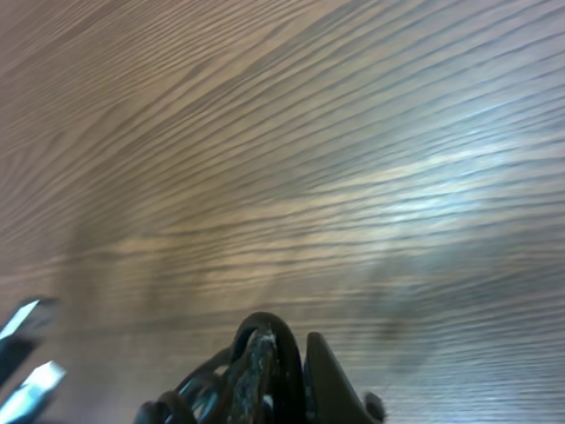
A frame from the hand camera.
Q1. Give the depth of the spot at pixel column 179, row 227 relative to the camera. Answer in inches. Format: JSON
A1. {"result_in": 12.3}

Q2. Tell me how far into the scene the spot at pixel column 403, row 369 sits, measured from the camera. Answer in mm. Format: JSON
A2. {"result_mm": 230}

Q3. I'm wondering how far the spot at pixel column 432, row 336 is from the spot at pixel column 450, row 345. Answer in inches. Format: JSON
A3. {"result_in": 0.4}

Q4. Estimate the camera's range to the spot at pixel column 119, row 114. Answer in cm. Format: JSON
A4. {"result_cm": 34.2}

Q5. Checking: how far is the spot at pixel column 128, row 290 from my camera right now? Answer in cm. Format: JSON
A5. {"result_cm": 34.0}

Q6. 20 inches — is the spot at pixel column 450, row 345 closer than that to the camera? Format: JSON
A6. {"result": true}

